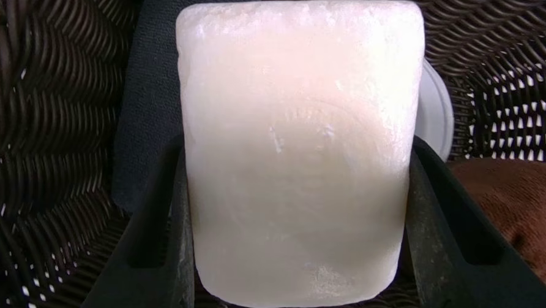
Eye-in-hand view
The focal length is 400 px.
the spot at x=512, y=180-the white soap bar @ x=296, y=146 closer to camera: white soap bar @ x=296, y=146
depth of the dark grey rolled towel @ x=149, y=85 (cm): 17.3
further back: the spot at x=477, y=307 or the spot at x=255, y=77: spot at x=255, y=77
